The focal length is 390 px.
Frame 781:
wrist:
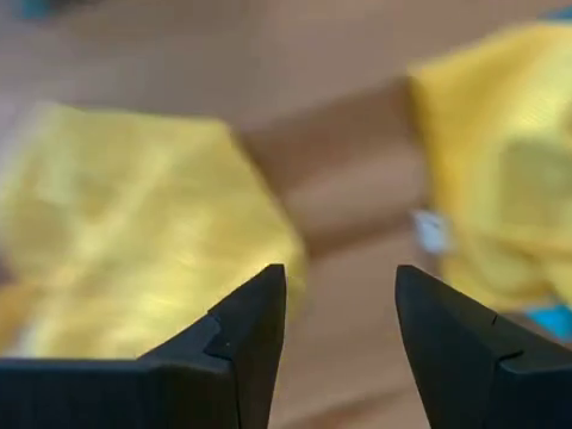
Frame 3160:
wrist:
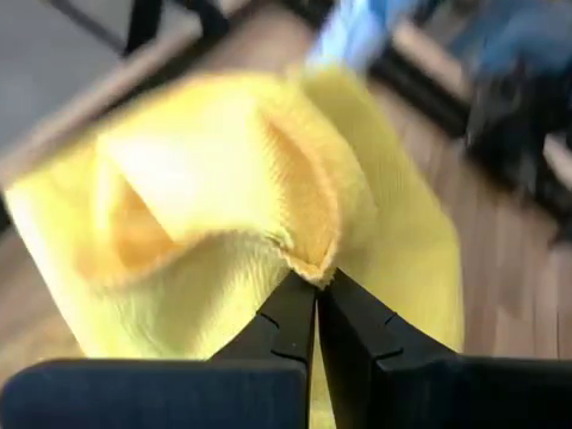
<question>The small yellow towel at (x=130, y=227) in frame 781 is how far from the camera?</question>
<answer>0.203 m</answer>
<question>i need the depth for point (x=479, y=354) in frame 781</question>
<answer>0.062 m</answer>
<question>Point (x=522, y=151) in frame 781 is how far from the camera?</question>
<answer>0.164 m</answer>
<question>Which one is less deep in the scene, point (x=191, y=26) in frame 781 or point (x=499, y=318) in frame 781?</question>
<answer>Point (x=499, y=318) in frame 781</answer>
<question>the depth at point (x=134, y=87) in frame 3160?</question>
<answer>0.334 m</answer>
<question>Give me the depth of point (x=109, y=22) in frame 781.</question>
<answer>0.225 m</answer>
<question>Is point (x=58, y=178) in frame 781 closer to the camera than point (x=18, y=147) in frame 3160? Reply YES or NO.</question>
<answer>YES</answer>
